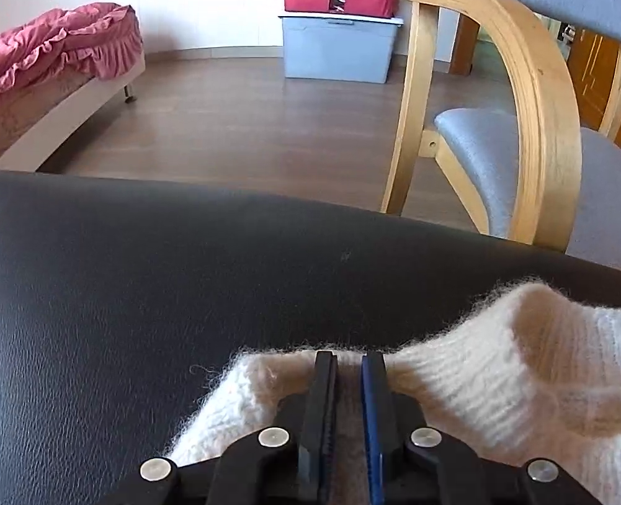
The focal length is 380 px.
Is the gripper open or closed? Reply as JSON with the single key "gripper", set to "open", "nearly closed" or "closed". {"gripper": "nearly closed"}
What distance is the spot at pixel 51,319 from the camera at? 14.9cm.
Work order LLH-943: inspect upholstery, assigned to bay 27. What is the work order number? The work order number is LLH-943.
Depth to the pale blue bin seen at 338,48, please. 166.1cm.
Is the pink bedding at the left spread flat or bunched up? Bunched up
Which is nearer to the camera, would you say: the grey-cushioned wooden armchair seen at 536,89 or the spot at pixel 187,18? The grey-cushioned wooden armchair seen at 536,89.
quick check: the spot at pixel 453,372 or the spot at pixel 41,265 closer to cam? The spot at pixel 453,372.
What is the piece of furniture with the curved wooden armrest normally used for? It is normally used for sitting on.
